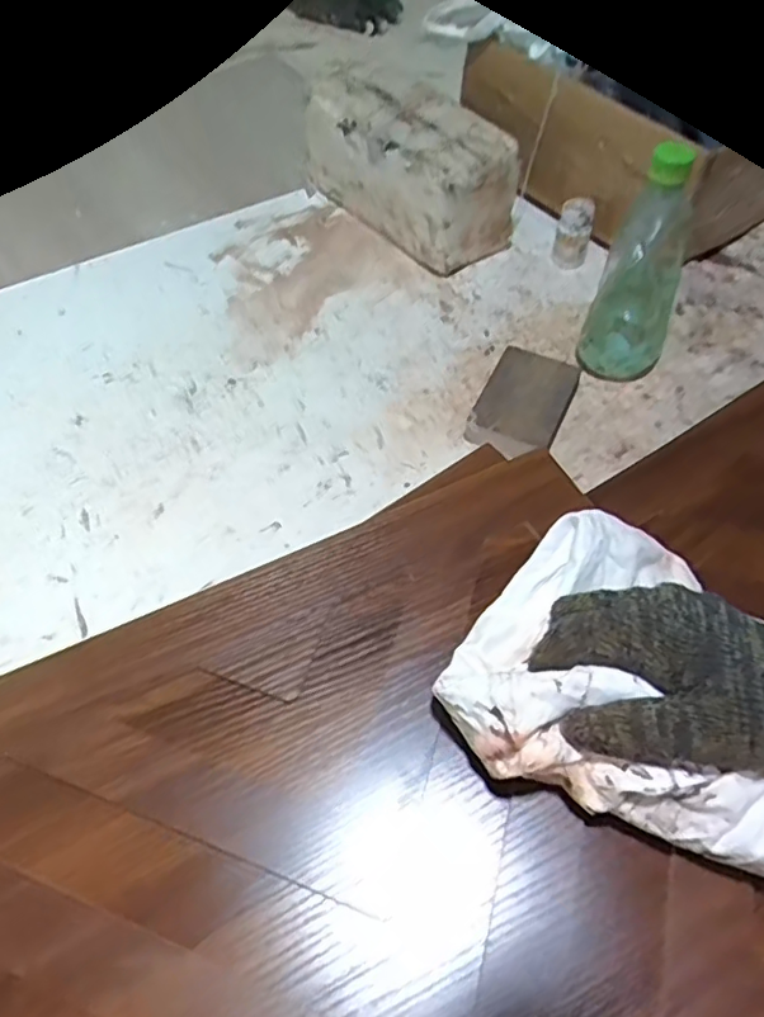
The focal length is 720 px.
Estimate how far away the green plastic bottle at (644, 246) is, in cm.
57.6
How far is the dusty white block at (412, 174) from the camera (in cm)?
73.5
